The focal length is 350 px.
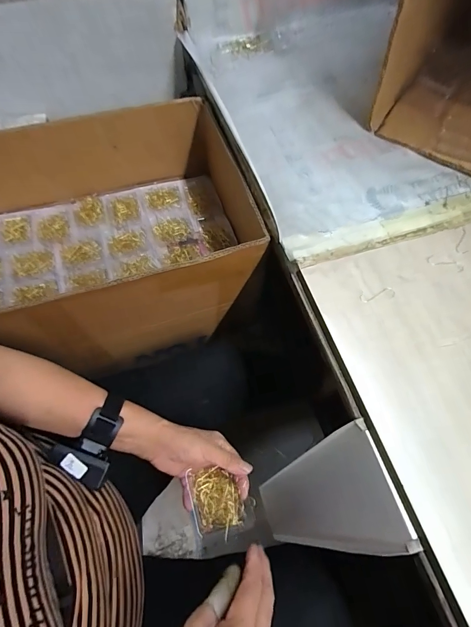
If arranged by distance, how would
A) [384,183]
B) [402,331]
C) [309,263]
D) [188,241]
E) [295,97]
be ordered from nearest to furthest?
[402,331], [309,263], [384,183], [295,97], [188,241]

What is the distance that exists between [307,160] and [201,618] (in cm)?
53.0

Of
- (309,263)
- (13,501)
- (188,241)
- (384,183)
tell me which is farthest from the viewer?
(188,241)

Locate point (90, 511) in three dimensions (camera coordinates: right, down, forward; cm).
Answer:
(-15.9, 21.8, 38.2)

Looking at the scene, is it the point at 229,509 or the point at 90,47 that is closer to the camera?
the point at 229,509

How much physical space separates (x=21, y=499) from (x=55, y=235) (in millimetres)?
496

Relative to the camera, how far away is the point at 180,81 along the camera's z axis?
2.217 ft

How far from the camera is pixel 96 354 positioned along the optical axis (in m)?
0.59

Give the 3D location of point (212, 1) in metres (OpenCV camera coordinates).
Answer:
(-0.038, -0.520, 0.580)

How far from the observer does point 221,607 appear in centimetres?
29.9

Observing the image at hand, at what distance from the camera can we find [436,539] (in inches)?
12.01

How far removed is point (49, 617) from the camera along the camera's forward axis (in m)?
0.24

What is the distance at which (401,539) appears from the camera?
316 millimetres

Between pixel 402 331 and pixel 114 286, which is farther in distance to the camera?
pixel 114 286

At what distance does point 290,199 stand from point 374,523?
15.24 inches

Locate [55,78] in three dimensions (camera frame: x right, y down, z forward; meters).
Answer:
(-0.316, -0.414, 0.612)

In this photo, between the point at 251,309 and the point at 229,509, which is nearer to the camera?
the point at 229,509

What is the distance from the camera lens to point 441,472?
0.33m

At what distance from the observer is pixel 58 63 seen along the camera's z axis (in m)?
0.59

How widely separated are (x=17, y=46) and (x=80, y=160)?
18.5 cm

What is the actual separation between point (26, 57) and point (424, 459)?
2.637 ft

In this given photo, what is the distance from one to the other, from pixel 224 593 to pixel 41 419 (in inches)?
10.03

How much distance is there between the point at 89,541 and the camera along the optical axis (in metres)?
0.36
